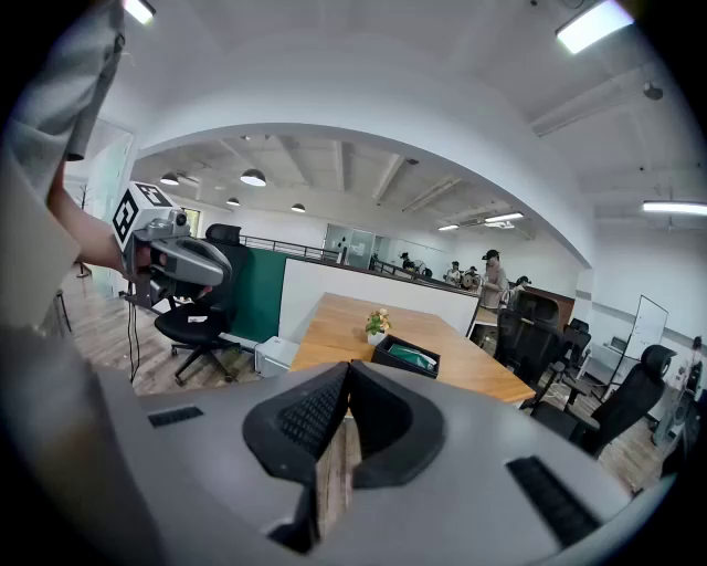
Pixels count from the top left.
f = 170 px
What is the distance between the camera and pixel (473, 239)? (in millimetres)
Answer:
5688 mm
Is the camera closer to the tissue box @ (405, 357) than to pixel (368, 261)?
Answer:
yes
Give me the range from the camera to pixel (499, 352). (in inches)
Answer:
40.0 in
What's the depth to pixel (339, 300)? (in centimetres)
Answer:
122.7 cm
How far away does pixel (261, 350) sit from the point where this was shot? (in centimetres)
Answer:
116.1 cm
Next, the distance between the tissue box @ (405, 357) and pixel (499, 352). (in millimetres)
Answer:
1149 mm
